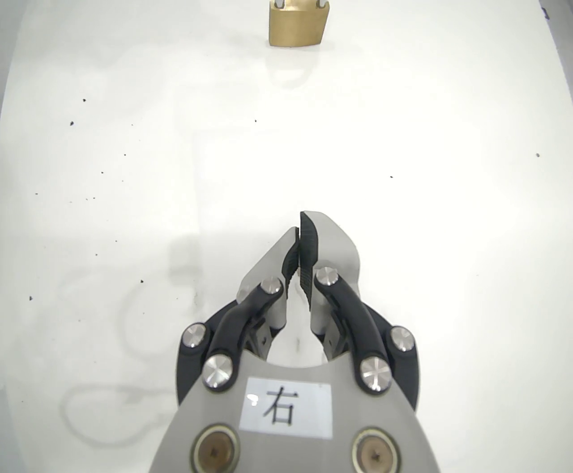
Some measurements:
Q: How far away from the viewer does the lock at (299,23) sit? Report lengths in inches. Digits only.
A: 6.2
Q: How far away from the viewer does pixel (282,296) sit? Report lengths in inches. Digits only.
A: 3.0
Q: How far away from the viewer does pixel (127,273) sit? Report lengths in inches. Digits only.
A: 5.9
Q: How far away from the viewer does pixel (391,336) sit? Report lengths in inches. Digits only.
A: 2.7
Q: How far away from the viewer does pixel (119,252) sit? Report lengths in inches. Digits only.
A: 5.9
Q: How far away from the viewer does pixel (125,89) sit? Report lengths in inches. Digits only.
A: 6.2
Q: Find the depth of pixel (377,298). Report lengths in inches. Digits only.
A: 6.5
